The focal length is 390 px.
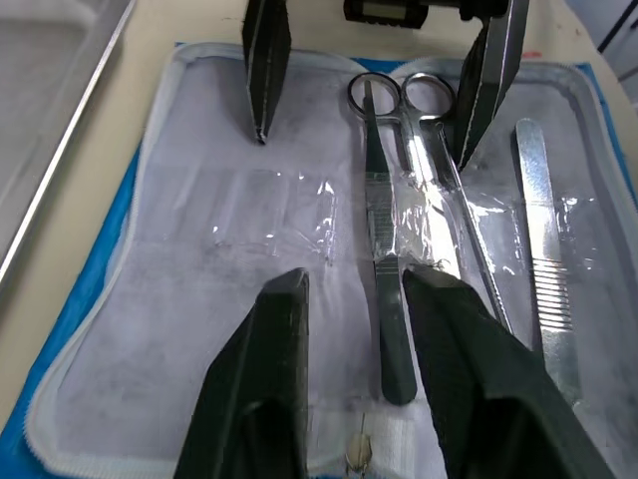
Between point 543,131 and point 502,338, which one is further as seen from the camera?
point 543,131

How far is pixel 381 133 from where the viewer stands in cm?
15.0

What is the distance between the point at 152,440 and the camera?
0.100 m

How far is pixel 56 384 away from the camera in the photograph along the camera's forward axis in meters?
0.112

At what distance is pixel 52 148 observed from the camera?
16.2 cm

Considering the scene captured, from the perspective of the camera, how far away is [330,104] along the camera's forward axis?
157 mm

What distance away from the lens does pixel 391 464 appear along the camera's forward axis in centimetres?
9.8

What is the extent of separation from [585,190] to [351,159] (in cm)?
8.4

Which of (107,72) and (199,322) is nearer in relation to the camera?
(199,322)

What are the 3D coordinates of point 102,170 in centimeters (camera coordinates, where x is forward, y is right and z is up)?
(15.1, -8.4, 2.7)

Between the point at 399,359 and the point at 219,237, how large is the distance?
0.068m

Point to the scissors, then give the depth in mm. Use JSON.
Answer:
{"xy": [428, 195], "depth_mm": 137}

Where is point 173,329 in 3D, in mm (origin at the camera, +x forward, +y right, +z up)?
(114, -42, -27)

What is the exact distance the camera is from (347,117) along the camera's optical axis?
0.154m

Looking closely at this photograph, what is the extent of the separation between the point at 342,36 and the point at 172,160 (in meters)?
0.100

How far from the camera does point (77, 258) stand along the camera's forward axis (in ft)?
0.439

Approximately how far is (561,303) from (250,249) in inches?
3.86
